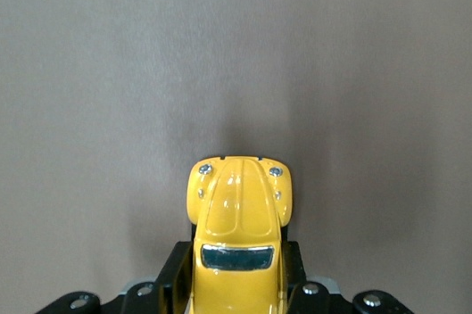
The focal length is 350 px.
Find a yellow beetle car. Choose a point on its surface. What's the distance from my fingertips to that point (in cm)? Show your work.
Where the fingertips would meet: pixel (236, 260), depth ~ 16.4 cm
Yellow beetle car: pixel (240, 196), depth ~ 14.3 cm
Forward = object depth - fingertip depth = 14.3 - 16.4 = -2.1 cm
Right of the fingertips ~ 0.3 cm
Down from the fingertips ~ -3.5 cm
Total distance = sqrt(forward**2 + right**2 + down**2) = sqrt((-2.1)**2 + 0.3**2 + (-3.5)**2) = 4.1 cm
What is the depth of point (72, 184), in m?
0.165
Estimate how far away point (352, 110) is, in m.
0.166
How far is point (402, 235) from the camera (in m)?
0.172
